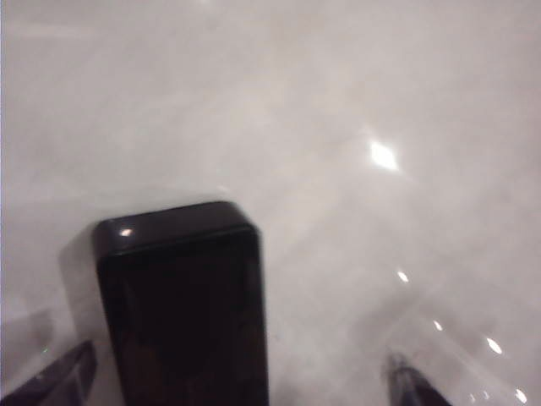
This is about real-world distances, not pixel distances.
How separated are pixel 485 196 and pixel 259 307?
0.140 meters

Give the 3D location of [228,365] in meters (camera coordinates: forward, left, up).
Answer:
(0.141, 0.018, -0.059)

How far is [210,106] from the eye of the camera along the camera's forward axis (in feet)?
0.444

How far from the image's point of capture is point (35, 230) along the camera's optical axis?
0.126 m

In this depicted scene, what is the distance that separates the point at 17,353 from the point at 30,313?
0.66 inches

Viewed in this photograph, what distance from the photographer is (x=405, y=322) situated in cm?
21.2

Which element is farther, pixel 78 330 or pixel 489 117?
pixel 489 117

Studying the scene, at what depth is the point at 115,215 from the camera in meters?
0.134

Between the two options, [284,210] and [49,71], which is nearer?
[49,71]

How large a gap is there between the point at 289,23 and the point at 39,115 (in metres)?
0.087

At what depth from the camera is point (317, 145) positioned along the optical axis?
157 millimetres

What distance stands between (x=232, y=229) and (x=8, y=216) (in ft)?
0.230

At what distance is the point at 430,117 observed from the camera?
17.5cm

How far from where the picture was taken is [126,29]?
0.389 ft

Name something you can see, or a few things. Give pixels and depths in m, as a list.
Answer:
- black eraser (182, 305): 0.125 m

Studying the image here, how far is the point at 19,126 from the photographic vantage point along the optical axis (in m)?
0.115

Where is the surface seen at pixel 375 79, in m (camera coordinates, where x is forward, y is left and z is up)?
(0.158, -0.040, 0.051)

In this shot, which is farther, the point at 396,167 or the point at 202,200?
the point at 396,167
